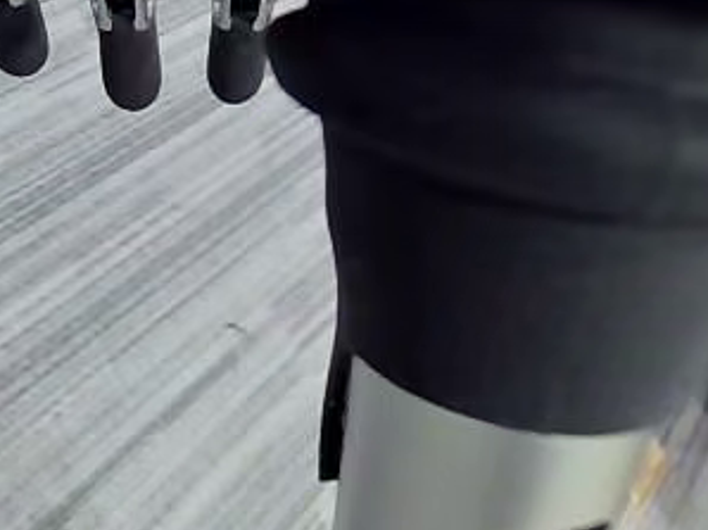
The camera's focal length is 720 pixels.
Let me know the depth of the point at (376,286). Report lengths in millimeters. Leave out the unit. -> 72
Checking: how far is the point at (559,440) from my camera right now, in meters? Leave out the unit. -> 0.072
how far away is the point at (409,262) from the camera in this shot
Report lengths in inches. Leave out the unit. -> 2.7
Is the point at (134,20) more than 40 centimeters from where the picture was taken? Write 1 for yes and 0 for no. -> 0
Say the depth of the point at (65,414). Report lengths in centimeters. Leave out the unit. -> 61.9
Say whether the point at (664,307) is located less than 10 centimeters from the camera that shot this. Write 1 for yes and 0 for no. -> 1
